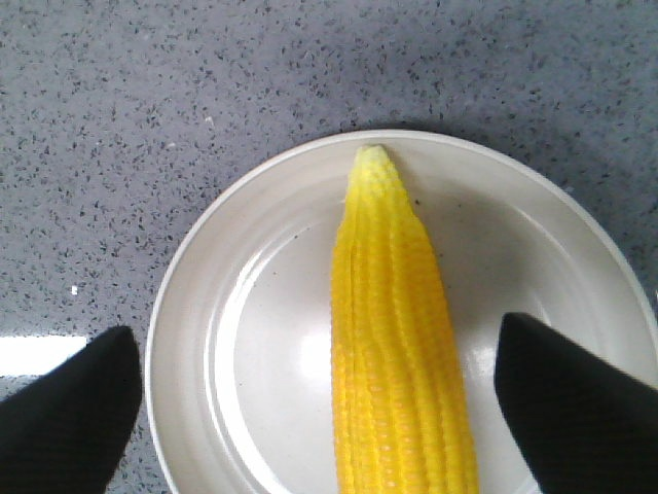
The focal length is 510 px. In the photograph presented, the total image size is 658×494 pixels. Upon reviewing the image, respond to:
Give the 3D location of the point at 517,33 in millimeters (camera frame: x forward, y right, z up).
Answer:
(210, 82, 78)

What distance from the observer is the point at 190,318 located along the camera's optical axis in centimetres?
22.2

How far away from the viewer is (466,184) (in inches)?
7.77

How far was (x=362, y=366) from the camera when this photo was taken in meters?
0.179

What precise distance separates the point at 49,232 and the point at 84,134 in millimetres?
52

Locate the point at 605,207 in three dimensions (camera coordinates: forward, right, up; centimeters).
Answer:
(20.2, 11.3, 0.7)

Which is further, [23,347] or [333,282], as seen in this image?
[23,347]

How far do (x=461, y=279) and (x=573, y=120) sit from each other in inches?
3.03

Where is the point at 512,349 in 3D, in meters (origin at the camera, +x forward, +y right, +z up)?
(0.113, 0.043, -0.027)

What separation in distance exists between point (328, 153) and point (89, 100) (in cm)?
13.1

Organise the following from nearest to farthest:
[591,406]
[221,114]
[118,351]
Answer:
1. [591,406]
2. [118,351]
3. [221,114]

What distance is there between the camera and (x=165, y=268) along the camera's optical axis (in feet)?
0.801

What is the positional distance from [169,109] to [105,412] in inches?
6.74

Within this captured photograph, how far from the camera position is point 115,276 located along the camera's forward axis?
250mm

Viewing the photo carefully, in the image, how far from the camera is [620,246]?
201mm

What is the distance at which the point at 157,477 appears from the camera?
0.246 m

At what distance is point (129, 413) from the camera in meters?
0.114

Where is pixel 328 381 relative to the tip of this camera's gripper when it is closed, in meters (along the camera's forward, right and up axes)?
(0.100, 0.005, -0.037)

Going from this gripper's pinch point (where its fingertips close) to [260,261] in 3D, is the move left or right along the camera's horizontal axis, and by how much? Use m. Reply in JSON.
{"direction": "left", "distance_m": 0.025}

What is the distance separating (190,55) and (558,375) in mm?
209

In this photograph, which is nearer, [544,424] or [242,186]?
[544,424]

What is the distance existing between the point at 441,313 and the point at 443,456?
4.7cm

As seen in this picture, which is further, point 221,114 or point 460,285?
point 221,114

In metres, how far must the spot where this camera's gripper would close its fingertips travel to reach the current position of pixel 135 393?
0.043

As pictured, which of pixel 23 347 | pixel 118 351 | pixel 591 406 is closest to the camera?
pixel 591 406

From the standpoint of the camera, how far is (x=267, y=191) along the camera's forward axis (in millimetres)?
211

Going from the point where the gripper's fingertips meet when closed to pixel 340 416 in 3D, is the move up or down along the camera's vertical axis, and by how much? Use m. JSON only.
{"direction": "down", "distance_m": 0.039}
